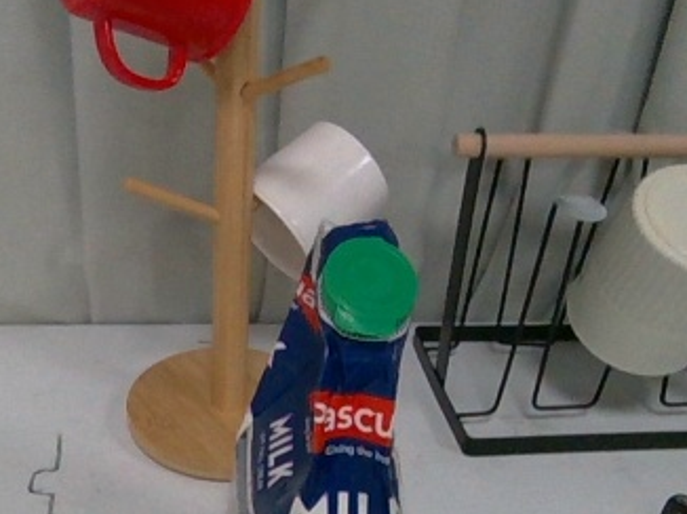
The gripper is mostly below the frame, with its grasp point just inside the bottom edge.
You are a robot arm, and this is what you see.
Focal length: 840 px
**Question:** For alignment with the milk located at (329,502), is a left correction of the hand required?
A. No
B. Yes
**Answer:** A

**Question:** vertical gripper-frame offset to the milk located at (329,502)?
A. 12 cm down
B. 12 cm up
**Answer:** A

**Question:** How far in the gripper's pointing direction does the milk located at (329,502) lie beyond the fingertips?
A. 76 cm
B. 42 cm
C. 23 cm
D. 13 cm
**Answer:** D

